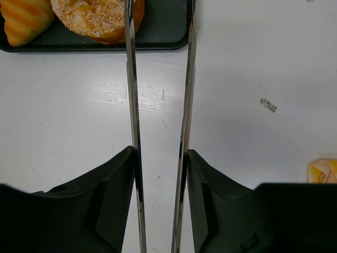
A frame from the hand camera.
In the real scene, the striped roll near 23,18 and the dark tray near 164,29 are separated by 21.2 cm, point to point.
The distance separating the spot at pixel 185,8 and the bread near 97,18 is roughly 13.9 cm.
The bread near 97,18 is at a depth of 26.5 cm.
The photo places the dark tray near 164,29 at a depth of 33.0 cm.
The spot at pixel 43,123 and the spot at pixel 199,134 are 28.4 cm apart.
